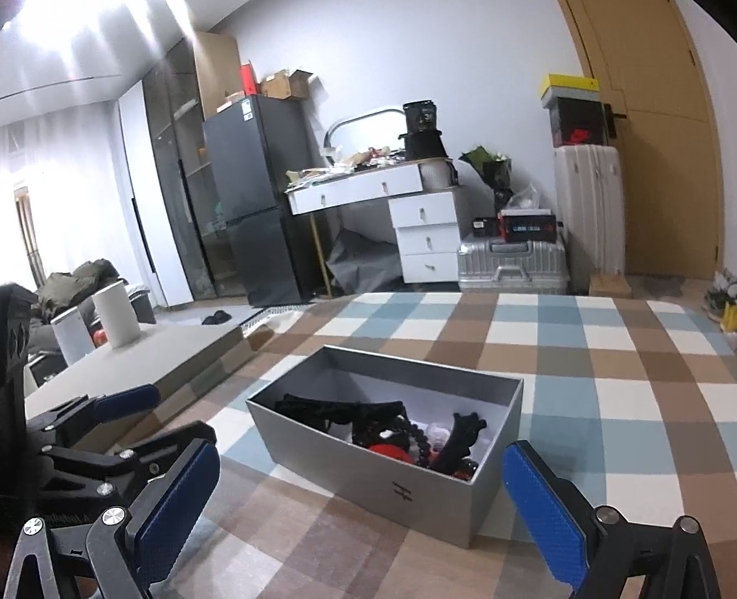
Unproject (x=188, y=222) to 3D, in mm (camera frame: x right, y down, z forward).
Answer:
(-1457, -671, 2443)

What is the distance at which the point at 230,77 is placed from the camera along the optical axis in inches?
78.96

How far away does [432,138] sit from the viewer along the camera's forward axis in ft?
5.088

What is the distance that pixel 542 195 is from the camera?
1.692 metres

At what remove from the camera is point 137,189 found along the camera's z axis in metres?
2.503

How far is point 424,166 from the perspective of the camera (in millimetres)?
1570

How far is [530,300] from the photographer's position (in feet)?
1.579

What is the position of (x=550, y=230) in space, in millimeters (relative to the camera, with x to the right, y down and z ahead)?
(722, -295, 1202)

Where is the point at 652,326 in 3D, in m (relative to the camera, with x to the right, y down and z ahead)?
(0.378, 0.020, 0.332)

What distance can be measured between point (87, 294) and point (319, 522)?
74.49 inches

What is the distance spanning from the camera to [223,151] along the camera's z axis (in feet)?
6.355

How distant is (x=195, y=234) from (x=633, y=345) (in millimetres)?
2807

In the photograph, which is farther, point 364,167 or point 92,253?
point 92,253

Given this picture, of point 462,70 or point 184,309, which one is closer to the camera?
point 462,70

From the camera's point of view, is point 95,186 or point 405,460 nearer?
point 405,460

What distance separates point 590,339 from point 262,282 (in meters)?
2.154

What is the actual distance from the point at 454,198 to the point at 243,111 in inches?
53.89

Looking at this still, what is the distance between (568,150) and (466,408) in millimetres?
1443

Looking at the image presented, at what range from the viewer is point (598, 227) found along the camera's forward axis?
48.79 inches

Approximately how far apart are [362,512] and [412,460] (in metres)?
0.052

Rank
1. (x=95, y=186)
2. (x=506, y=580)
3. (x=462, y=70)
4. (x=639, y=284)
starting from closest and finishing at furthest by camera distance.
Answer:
(x=506, y=580), (x=639, y=284), (x=462, y=70), (x=95, y=186)

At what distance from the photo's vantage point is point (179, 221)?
2.478 m

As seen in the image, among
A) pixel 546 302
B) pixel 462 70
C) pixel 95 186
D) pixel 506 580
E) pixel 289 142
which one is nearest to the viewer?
pixel 506 580
